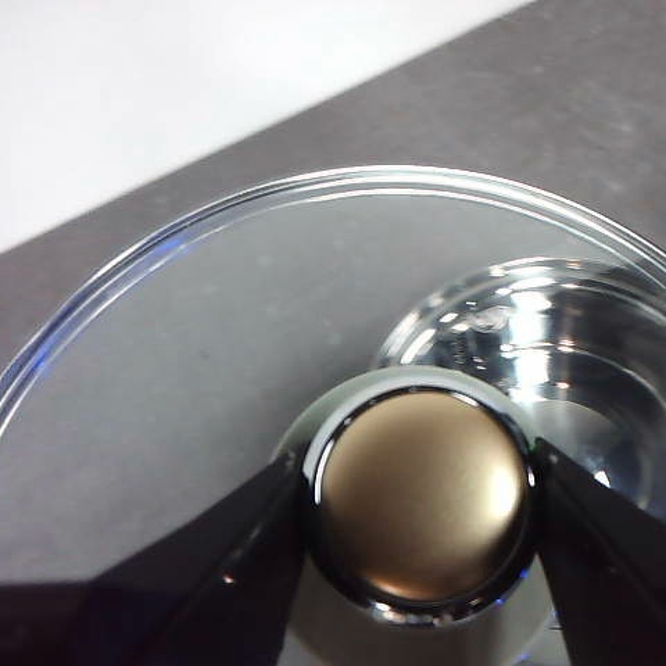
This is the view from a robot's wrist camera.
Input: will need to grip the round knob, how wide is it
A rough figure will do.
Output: 3 cm wide.
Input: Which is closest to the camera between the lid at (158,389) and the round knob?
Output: It's the round knob.
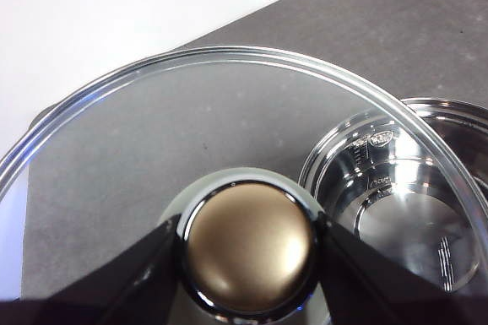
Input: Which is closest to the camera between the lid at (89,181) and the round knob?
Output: It's the round knob.
